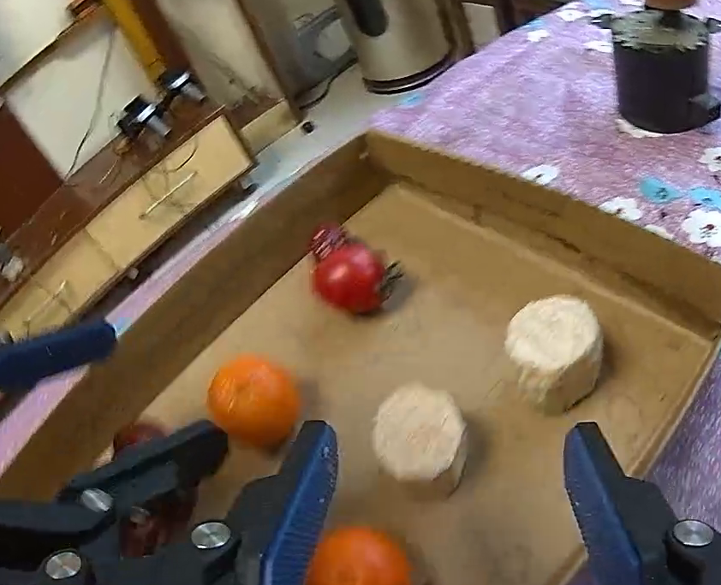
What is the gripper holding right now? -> Nothing, its jaws are open
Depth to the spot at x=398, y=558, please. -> 14.9cm
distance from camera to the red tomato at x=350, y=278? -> 22.3cm
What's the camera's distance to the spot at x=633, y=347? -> 17.9cm
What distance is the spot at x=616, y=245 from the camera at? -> 18.0cm
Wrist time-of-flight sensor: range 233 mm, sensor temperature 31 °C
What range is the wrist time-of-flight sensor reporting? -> 233 mm
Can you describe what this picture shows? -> Open blue and black gripper jaws reach over a shallow cardboard tray holding round red and orange items and two pale cylindrical pieces, on a purple flowered cloth.
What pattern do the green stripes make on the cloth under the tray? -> The cloth has no green stripes; it is purple with white and blue flowers.
